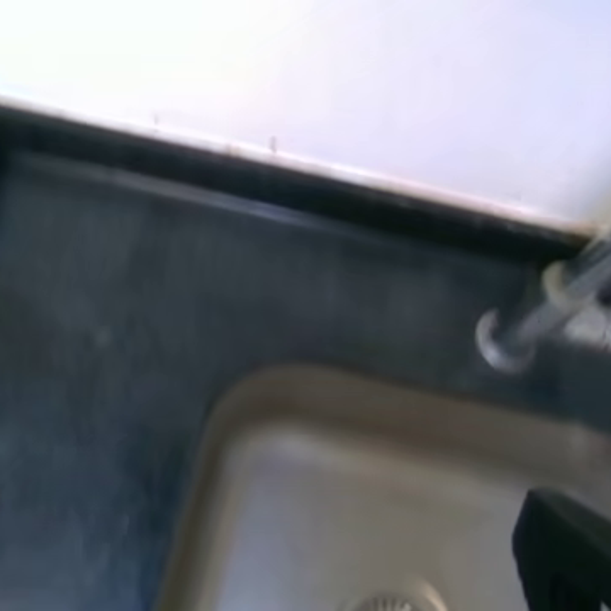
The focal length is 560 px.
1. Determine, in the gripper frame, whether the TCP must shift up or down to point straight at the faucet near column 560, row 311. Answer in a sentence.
For pointing at the faucet near column 560, row 311, the required vertical shift in gripper coordinates is down.
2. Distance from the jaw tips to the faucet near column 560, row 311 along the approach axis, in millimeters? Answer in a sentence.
For the fingertips to be even with the faucet near column 560, row 311, the arm must advance 261 millimeters.
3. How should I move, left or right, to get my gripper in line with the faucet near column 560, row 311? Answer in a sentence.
Aligning the TCP with the faucet near column 560, row 311 requires a shift to the right.
